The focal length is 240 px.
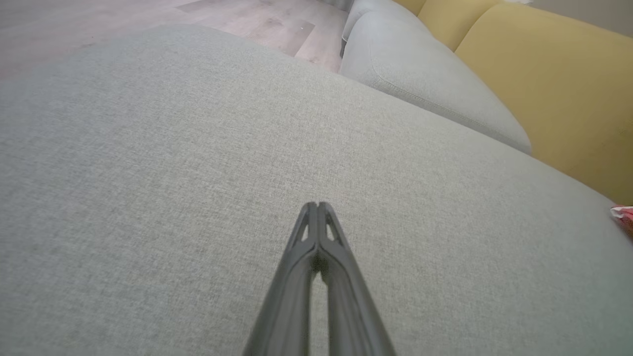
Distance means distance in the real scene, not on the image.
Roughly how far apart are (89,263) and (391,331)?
0.176m

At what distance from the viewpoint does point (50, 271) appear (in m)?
0.115

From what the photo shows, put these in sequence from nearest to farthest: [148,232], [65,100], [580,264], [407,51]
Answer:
[148,232] < [65,100] < [580,264] < [407,51]

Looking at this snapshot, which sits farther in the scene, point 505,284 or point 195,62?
point 195,62

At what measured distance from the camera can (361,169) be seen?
0.230 m

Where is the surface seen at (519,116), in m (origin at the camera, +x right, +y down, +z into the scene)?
(0.708, -0.252, 0.814)

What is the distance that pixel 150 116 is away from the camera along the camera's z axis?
7.65 inches

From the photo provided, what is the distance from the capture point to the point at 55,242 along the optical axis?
122mm

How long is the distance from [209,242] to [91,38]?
125.7 cm

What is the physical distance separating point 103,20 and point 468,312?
1.564m

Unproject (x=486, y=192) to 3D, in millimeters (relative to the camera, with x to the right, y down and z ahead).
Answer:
(196, 4, 274)

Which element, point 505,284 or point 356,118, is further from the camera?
point 356,118

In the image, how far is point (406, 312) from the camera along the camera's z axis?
0.160 metres

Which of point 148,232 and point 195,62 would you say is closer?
point 148,232

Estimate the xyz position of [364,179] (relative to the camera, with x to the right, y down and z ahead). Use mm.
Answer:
(44, -9, 222)

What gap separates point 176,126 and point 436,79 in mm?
692

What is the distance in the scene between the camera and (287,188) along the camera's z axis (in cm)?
18.9

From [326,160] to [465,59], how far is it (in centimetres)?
149.0

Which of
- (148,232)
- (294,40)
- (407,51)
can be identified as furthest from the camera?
(294,40)

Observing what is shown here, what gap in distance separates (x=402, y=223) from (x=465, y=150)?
8.12 inches

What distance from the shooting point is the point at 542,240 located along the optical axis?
0.251 meters

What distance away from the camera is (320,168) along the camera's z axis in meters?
0.214

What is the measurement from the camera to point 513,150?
42.1 cm
